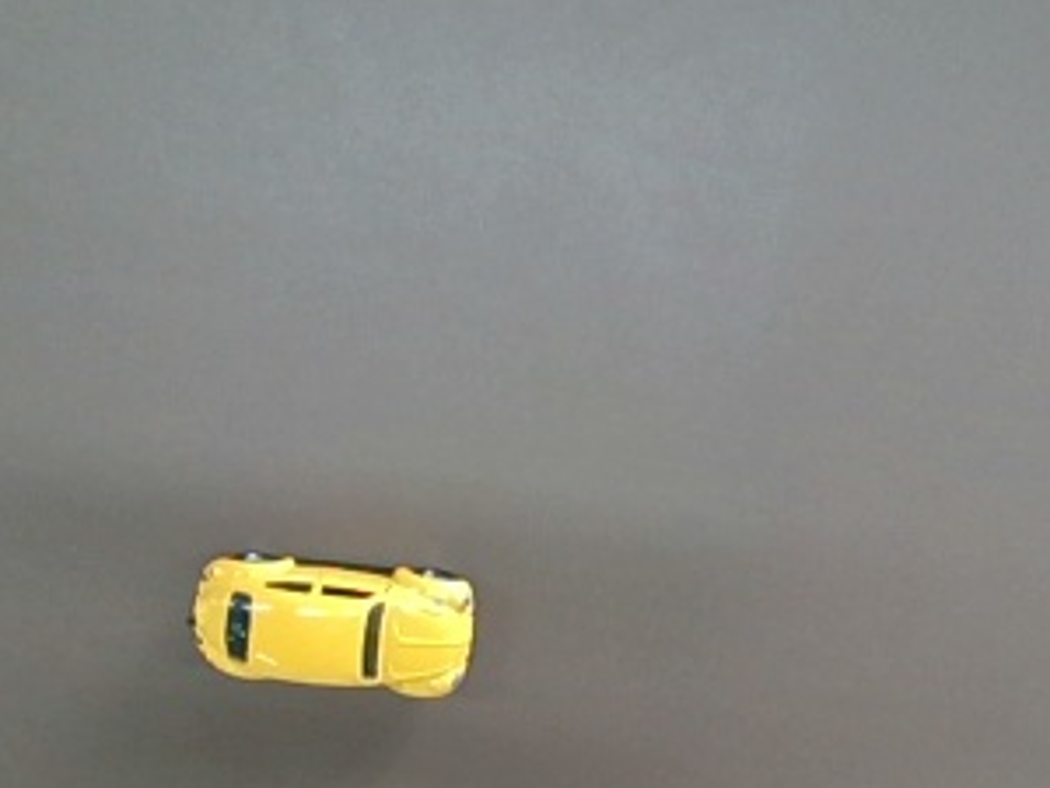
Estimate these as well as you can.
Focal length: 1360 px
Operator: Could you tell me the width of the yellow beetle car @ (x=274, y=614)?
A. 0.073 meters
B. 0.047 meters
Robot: B
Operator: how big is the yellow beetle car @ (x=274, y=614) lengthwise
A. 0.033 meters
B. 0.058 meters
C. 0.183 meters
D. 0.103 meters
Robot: D
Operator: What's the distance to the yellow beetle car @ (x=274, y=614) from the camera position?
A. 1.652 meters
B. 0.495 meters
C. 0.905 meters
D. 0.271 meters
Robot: B
